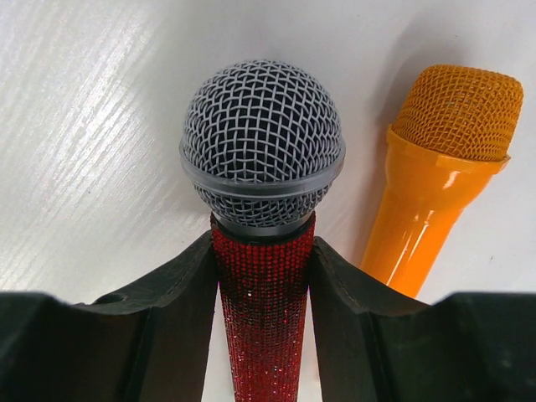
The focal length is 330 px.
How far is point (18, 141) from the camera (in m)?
0.126
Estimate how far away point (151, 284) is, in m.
0.084
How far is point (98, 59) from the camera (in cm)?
11.9
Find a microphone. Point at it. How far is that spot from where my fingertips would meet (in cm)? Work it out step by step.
Where the fingertips would meet: pixel (263, 240), depth ≈ 14.9 cm
Microphone: pixel (449, 137), depth ≈ 12.6 cm
Ahead = object depth - fingertip depth = 12.6 - 14.9 = -2.3 cm
Right of the fingertips ≈ 7.2 cm
Down from the fingertips ≈ -4.2 cm
Straight-line distance = √(ahead² + right² + down²) = √((-2.3)² + 7.2² + (-4.2)²) = 8.6 cm
